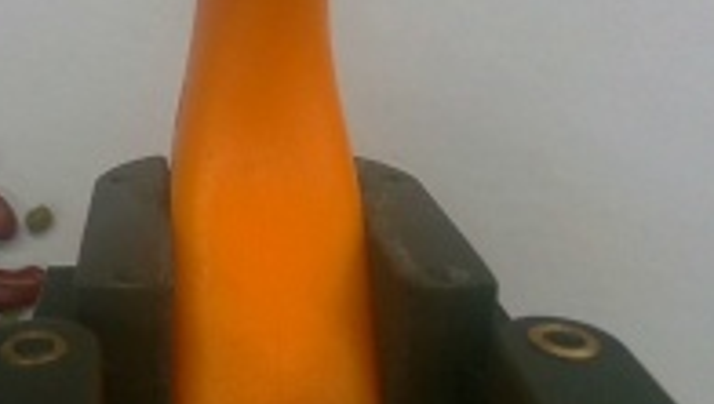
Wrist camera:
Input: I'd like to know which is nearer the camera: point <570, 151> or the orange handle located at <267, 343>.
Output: the orange handle located at <267, 343>
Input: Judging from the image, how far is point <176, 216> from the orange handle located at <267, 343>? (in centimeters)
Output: about 1.8 centimeters
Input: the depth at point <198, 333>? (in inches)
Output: about 3.1 inches
